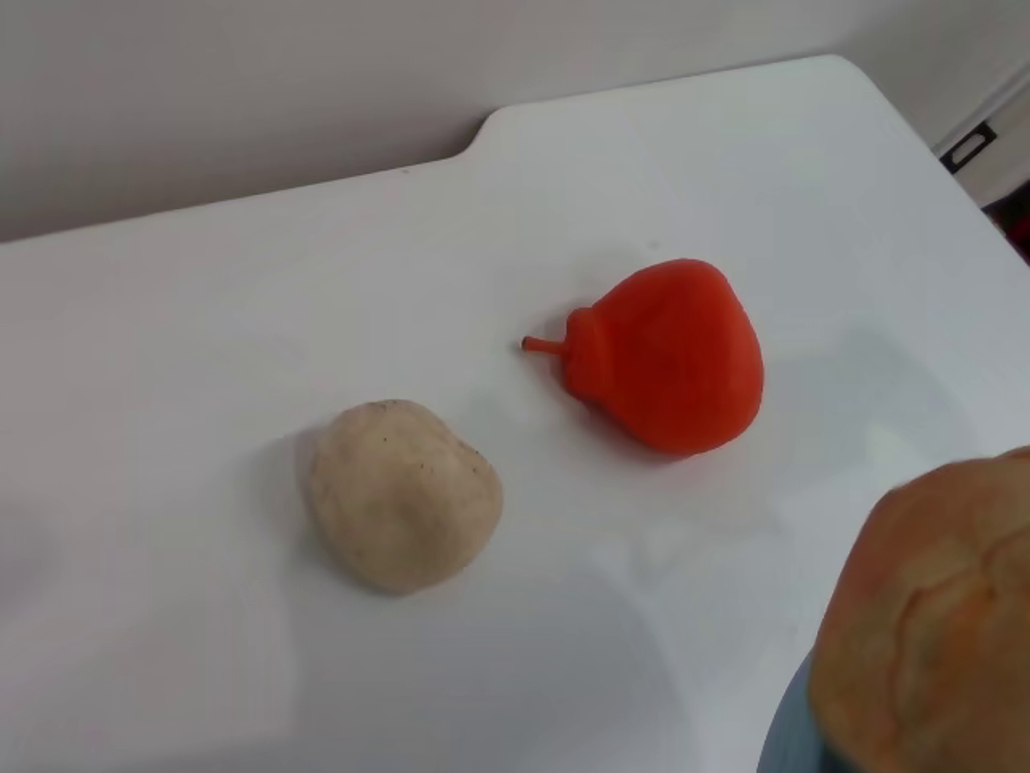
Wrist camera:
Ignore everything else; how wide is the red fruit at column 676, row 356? 0.075 meters
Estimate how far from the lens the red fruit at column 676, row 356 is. 0.394 meters
